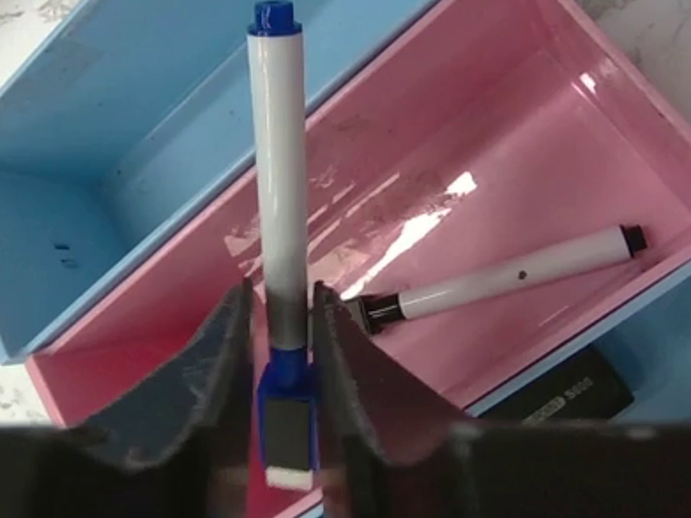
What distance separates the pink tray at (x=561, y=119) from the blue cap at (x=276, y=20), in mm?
126 mm
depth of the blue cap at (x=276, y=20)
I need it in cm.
10.9 cm
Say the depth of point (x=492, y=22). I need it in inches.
6.7 in
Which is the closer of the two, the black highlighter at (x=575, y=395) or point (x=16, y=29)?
The black highlighter at (x=575, y=395)
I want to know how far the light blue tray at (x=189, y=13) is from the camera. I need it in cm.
21.4 cm
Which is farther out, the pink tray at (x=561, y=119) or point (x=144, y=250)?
The pink tray at (x=561, y=119)
